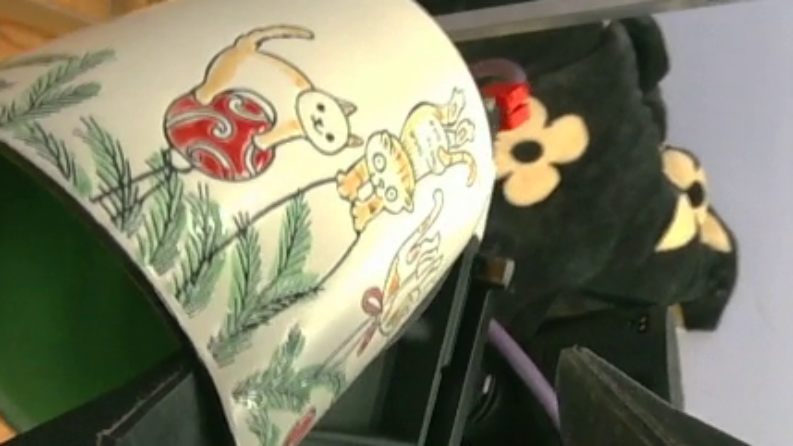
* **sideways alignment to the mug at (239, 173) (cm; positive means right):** -2.8
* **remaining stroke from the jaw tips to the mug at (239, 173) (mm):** 11
